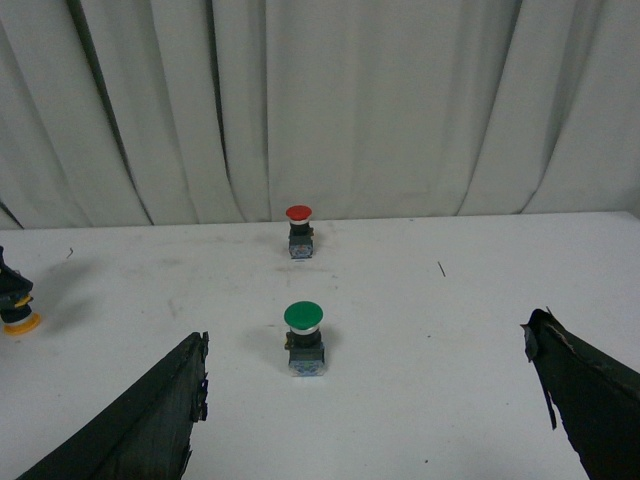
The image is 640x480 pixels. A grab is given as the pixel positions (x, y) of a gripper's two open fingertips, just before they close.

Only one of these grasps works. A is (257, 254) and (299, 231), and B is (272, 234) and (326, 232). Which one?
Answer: B

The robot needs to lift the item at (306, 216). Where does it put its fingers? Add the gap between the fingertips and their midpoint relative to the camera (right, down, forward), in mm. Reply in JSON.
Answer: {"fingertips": [[280, 230], [319, 228]], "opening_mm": 57, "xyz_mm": [-31, -23, 596]}

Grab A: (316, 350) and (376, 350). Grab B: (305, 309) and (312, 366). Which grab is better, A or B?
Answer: B

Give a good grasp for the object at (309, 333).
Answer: [[275, 336], [332, 335]]

